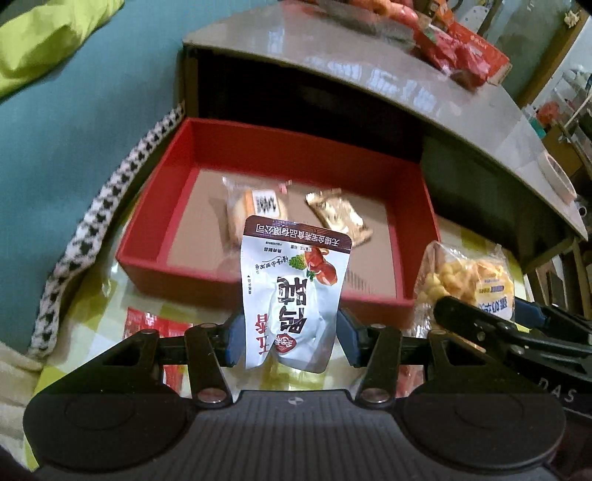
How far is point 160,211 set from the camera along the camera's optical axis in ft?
0.82

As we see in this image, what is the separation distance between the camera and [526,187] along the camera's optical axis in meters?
0.25

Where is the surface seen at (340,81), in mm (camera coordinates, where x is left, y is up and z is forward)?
(-44, 164, 231)

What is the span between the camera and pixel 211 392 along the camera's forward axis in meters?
0.06

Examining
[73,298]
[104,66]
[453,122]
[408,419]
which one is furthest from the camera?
[453,122]

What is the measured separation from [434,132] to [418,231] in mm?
112

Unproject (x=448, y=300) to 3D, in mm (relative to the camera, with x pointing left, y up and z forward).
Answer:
(-87, -29, 138)

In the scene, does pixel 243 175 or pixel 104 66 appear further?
pixel 243 175

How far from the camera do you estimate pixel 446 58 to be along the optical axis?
0.35 metres

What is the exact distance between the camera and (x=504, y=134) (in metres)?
0.30

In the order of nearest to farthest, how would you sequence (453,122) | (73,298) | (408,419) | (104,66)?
1. (408,419)
2. (104,66)
3. (73,298)
4. (453,122)

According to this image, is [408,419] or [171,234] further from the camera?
[171,234]

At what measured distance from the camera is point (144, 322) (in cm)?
22.0

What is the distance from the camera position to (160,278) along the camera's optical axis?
0.645 feet

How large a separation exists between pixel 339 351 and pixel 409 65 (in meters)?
0.41

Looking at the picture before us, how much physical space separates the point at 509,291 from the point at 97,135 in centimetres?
34.2

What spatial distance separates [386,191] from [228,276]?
24.5 cm

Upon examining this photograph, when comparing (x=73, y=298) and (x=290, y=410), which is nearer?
(x=290, y=410)

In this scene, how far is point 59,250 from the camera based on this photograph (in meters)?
0.15

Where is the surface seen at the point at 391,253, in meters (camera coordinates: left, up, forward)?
(-0.115, -0.004, 0.316)

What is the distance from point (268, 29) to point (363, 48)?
13.7cm

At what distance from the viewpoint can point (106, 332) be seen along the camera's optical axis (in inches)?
8.30

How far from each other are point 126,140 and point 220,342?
0.735 feet
